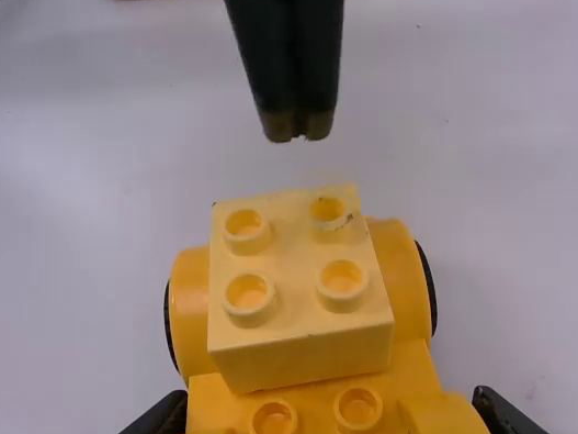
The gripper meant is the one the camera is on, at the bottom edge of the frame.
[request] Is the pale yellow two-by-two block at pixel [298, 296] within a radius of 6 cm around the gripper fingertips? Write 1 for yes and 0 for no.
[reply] 1
